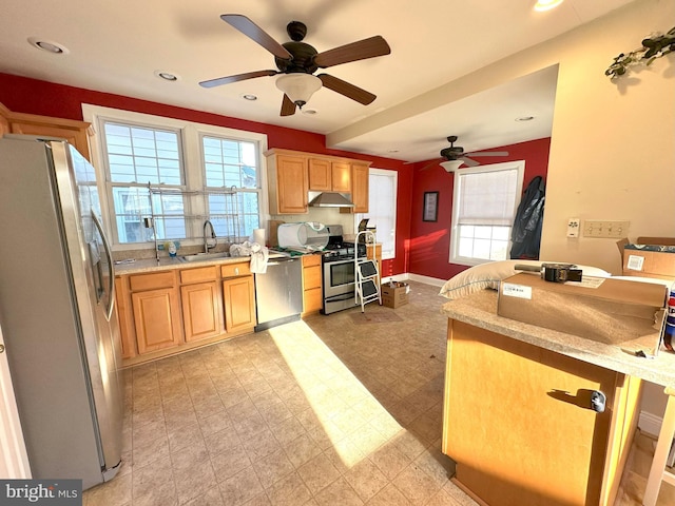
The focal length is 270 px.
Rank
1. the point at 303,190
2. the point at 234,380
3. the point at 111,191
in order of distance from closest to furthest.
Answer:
the point at 234,380
the point at 111,191
the point at 303,190

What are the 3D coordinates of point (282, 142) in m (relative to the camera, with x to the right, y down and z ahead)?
(-0.78, -1.55, 3.75)

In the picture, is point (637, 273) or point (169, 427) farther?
point (169, 427)

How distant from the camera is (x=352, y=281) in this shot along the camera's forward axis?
3.95 meters

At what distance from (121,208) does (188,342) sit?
1.60 metres

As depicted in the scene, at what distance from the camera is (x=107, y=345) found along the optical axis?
59.5 inches

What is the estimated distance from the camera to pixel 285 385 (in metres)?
2.21

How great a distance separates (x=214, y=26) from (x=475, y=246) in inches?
176

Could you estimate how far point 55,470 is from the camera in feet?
4.29

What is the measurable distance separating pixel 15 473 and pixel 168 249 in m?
2.23

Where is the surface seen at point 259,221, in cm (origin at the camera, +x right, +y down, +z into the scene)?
(-107, -43, 368)

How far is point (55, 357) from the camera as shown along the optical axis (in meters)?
1.24

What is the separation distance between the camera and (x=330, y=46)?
1.95m

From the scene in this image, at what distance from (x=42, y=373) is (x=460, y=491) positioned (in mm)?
2090

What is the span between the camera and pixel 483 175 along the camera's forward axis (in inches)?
172

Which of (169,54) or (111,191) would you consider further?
(111,191)

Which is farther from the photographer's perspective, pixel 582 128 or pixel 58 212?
pixel 582 128

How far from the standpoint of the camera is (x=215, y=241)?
335cm

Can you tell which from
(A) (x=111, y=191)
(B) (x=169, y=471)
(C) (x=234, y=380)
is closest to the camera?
(B) (x=169, y=471)

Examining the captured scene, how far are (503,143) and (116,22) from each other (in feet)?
14.9

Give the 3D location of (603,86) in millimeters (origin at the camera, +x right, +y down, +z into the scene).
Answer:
(1633, -1019, 1631)

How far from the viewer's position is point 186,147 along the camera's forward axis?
10.1 feet

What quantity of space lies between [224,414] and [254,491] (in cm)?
66
